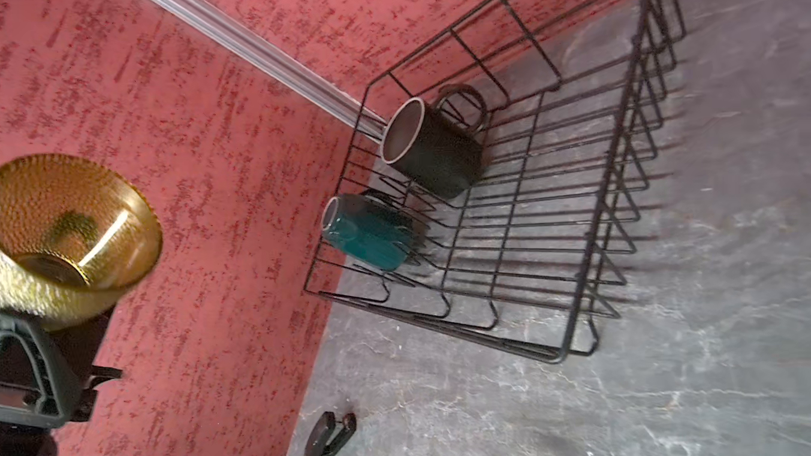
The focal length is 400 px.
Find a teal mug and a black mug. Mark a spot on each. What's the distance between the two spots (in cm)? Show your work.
Teal mug: pixel (367, 232), depth ≈ 53.7 cm
Black mug: pixel (433, 148), depth ≈ 46.4 cm
Gap across the image ≈ 11.4 cm
Depth gap = 53.7 - 46.4 = 7.3 cm
Total distance = √(gap across the image² + depth gap²) = √(11.4² + 7.3²) = 13.5 cm
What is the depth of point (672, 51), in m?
0.366
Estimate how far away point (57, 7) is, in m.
0.600
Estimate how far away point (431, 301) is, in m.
0.539
